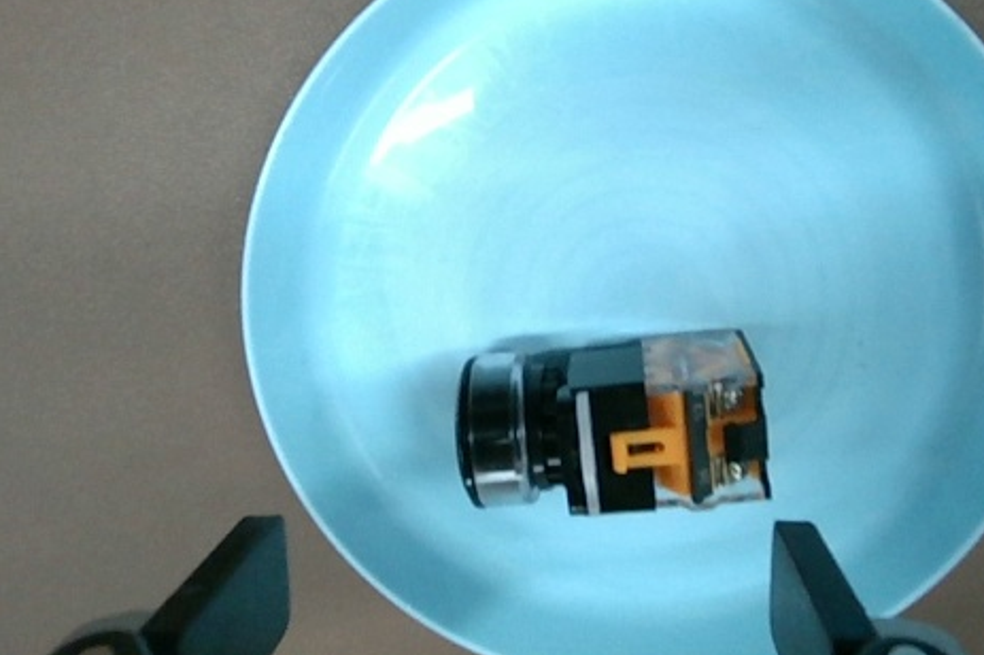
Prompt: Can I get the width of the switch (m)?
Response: 0.038 metres

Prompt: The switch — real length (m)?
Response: 0.066 metres

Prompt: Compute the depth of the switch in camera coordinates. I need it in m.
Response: 0.175 metres

